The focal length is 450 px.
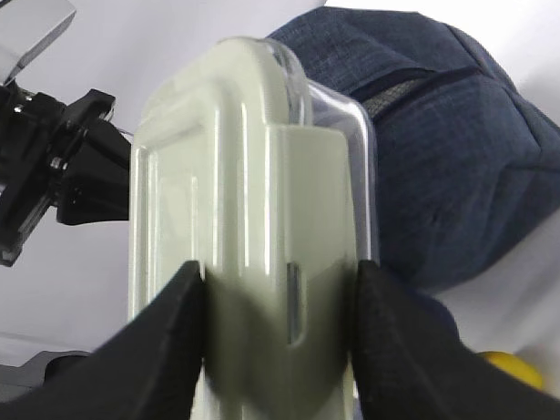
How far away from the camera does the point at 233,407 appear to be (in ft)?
0.316

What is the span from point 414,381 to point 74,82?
656mm

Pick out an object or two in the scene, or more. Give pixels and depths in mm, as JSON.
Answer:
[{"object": "box", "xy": [252, 221], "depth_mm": 87}]

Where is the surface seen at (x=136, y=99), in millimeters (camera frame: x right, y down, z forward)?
(-212, -162, 656)

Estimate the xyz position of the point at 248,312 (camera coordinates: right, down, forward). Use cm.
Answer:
(-0.6, 2.1, 9.1)

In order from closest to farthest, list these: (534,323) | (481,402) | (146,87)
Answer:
1. (481,402)
2. (534,323)
3. (146,87)

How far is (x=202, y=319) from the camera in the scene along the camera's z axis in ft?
0.340

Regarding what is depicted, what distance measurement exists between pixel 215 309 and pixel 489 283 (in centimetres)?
29.1

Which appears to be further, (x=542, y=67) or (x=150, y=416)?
(x=542, y=67)

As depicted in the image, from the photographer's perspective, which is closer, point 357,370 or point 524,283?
point 357,370

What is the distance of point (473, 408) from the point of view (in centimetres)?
6.0

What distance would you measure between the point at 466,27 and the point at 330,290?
424 millimetres

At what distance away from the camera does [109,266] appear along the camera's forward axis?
83.3 cm

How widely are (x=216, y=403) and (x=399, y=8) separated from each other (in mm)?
540

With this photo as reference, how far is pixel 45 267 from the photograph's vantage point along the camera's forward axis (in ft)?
2.577

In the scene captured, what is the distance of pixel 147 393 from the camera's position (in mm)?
65

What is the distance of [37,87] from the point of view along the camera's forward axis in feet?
1.960

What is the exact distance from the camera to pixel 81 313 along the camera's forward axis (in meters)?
0.836
